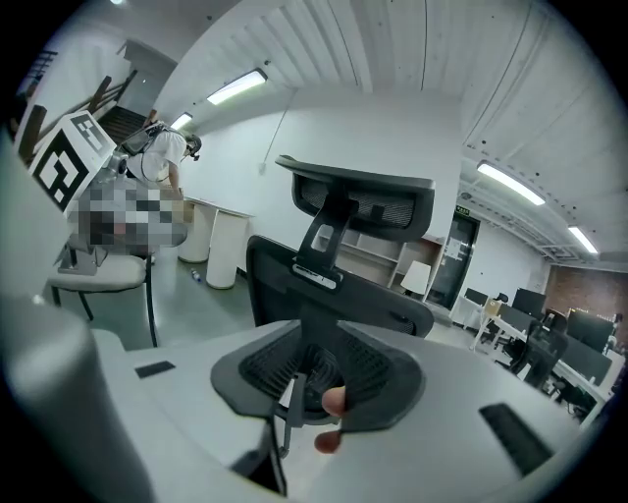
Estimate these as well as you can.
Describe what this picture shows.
A fisheye view of a white-walled office with a black mesh office chair up close, a person in a white shirt on the left, and desks with monitors on the right.
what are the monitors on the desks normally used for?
Displaying a computer's output
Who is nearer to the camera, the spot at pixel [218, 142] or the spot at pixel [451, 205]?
It looks like the spot at pixel [451, 205] is nearer.
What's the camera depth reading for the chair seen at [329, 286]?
I'd estimate 0.258 m.
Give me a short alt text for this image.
Wide-angle view of a black mesh office chair in a bright office.
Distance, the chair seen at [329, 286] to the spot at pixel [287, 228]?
I get 1.194 m.
